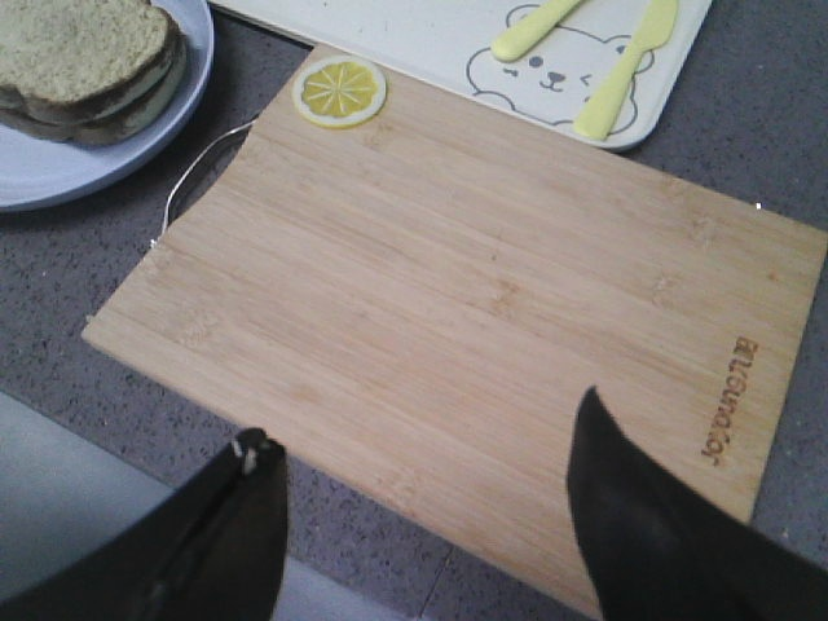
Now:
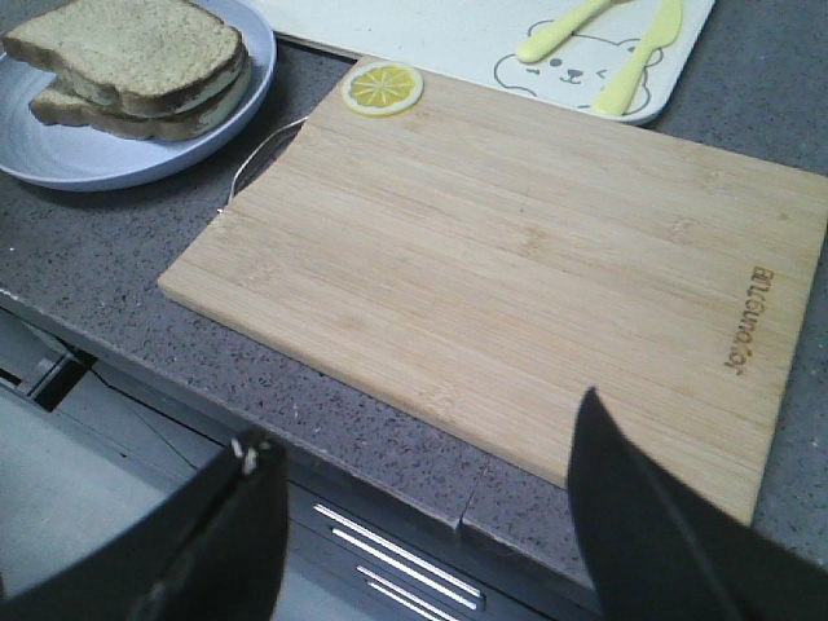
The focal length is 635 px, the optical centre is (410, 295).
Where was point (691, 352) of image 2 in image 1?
[668, 439]
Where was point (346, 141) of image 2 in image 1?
[298, 158]
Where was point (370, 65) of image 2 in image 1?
[326, 59]
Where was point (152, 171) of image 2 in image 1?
[71, 193]
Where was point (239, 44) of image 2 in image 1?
[170, 31]
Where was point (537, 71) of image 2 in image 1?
[515, 73]
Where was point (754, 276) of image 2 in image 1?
[738, 348]
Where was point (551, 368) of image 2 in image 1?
[521, 454]
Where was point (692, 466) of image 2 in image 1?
hidden
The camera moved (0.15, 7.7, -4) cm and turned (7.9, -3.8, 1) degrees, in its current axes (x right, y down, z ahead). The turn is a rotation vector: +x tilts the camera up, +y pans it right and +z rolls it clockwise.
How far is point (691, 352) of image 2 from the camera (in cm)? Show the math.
Same point in image 1: (668, 439)
Lens distortion: small
Corrected for the turn = (668, 439) rotated by (-7.9, 3.8, -1) degrees = (734, 535)
Disparity in y = 535 - 352 = 183 px
Pixels from centre = 535 - 295 = 240 px
Depth = (focal length * move down - pixels from centre * move ahead) / disparity = (635 * 7.7 - 240 * (-4)) / 183 = (4889.5 - (-960)) / 183 = 5849.5 / 183 = 32.0 cm
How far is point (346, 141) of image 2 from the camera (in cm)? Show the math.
Same point in image 1: (298, 158)
Lens distortion: small
Corrected for the turn = (298, 158) rotated by (-7.9, 3.8, -1) degrees = (341, 250)
Disparity in y = 250 - 141 = 109 px
Pixels from centre = 250 - 295 = -45 px
Depth = (focal length * move down - pixels from centre * move ahead) / disparity = (635 * 7.7 - (-45) * (-4)) / 109 = (4889.5 - 180) / 109 = 4709.5 / 109 = 43.2 cm
